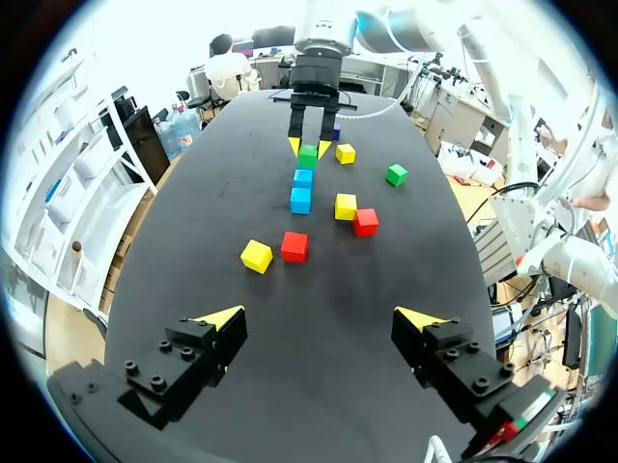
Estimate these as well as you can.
**Explaining to a person looking back at the camera: is the red cube @ (x=294, y=241) on their left or right relative to the green cube @ (x=396, y=176)?**
right

**In 'from the camera, the yellow cube @ (x=256, y=256) is on the ___ of the green cube @ (x=396, y=176)', which option is incorrect, right or left?**
right

